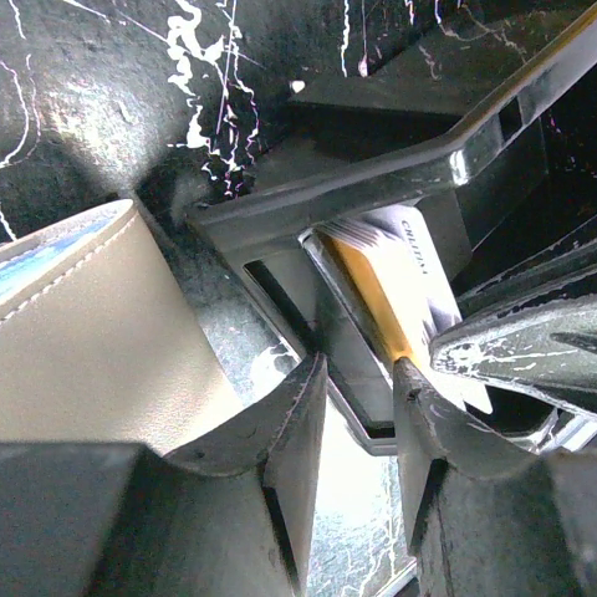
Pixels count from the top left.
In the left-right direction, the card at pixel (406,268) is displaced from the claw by 0.012 m to the right.
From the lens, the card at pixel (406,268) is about 0.121 m away.
